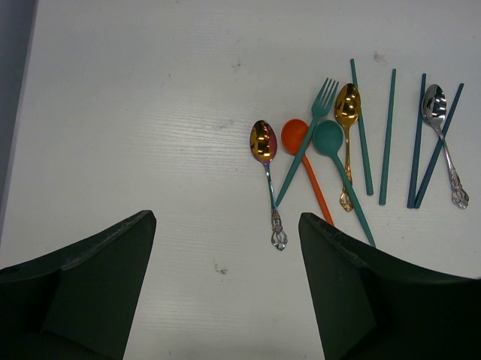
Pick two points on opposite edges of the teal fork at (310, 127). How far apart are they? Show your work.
Physical span ~ 15.3 cm
Edge pixels: (283, 182), (334, 81)
Span in pixels = sqrt((334 - 283)**2 + (182 - 81)**2) = 113 px
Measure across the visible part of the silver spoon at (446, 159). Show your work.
Physical span ~ 16.0 cm
Edge pixels: (429, 86), (457, 206)
Span in pixels = sqrt((457 - 429)**2 + (206 - 86)**2) = 123 px
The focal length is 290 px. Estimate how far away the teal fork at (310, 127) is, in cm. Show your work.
Depth = focal length * physical span / span in pixels = 290 * 15.3 / 113 = 39.3 cm
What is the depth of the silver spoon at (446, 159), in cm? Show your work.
Depth = focal length * physical span / span in pixels = 290 * 16.0 / 123 = 37.7 cm
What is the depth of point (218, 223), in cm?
37.0
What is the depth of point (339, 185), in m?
0.378
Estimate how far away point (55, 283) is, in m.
0.070
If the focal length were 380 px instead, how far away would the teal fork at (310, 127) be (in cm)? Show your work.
Depth = focal length * physical span / span in pixels = 380 * 15.3 / 113 = 51.5 cm
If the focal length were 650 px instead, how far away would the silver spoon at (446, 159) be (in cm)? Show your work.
Depth = focal length * physical span / span in pixels = 650 * 16.0 / 123 = 84.6 cm
